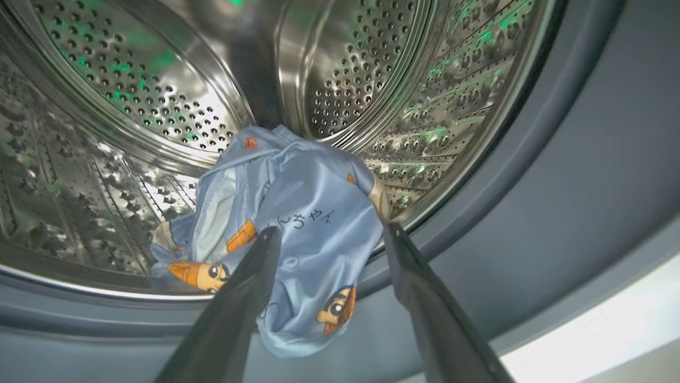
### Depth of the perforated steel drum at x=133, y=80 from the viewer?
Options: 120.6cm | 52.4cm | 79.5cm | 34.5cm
34.5cm

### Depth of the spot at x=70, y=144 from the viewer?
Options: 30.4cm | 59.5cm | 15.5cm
30.4cm

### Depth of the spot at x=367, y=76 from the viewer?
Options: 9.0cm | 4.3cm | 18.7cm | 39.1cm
39.1cm

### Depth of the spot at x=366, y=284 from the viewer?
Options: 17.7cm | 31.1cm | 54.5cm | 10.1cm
17.7cm

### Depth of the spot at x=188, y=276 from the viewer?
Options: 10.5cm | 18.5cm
18.5cm

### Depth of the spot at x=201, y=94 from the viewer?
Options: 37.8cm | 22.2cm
37.8cm

